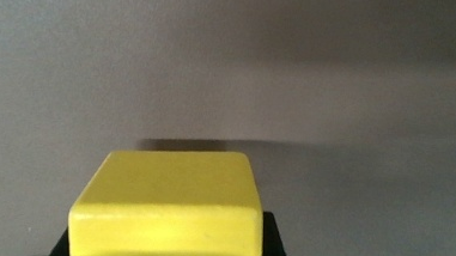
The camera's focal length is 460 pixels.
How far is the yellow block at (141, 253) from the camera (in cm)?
11.9
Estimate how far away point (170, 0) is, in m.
0.17
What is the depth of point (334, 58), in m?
0.18
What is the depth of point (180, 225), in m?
0.12
